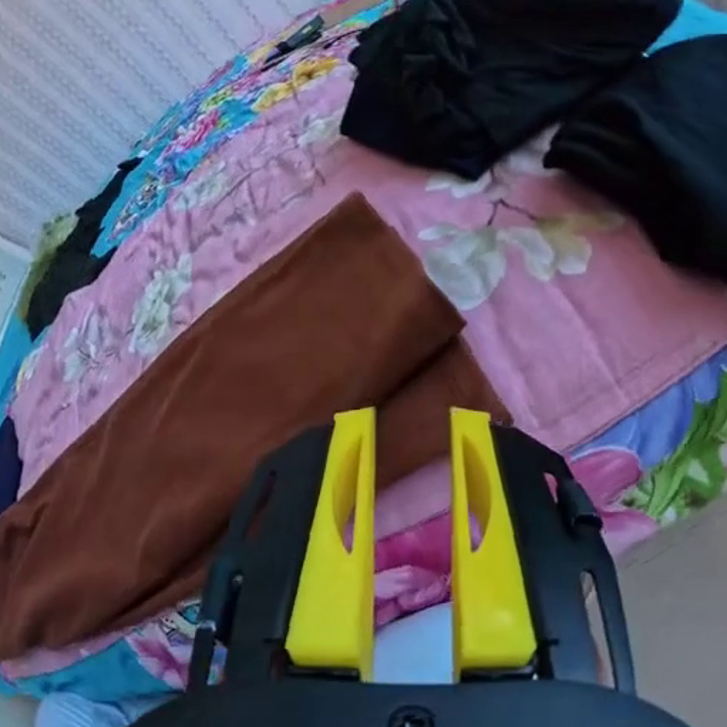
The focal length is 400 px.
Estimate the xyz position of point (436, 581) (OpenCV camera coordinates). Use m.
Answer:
(0.050, 0.157, 0.254)

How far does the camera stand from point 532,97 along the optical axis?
0.32 meters

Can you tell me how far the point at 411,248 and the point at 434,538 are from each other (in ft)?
0.82

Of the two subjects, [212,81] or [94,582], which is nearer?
[94,582]

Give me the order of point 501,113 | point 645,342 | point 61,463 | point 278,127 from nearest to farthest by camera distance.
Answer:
point 645,342 < point 501,113 < point 61,463 < point 278,127

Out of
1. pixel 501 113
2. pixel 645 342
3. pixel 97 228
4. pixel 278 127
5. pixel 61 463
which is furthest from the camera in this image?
pixel 97 228

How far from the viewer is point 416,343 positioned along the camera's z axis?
0.29 meters

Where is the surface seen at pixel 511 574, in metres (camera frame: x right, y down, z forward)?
(0.027, 0.039, 0.063)

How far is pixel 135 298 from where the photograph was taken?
67.8 cm

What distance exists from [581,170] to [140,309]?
68.2cm

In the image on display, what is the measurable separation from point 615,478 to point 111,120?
2265mm

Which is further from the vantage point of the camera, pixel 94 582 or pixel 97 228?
pixel 97 228

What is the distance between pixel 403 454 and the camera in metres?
0.28

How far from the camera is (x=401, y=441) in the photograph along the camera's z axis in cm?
28.3

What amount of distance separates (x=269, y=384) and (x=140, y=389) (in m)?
0.23

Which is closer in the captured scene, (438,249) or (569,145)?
(569,145)

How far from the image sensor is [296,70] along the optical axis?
0.86 metres

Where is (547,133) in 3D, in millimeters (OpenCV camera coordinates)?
(174, -236, 334)

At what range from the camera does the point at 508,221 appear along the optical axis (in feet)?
1.04

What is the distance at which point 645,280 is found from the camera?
228 mm

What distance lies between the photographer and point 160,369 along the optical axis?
0.45 meters

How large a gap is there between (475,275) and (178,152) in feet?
3.71

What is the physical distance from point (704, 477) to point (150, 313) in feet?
2.45
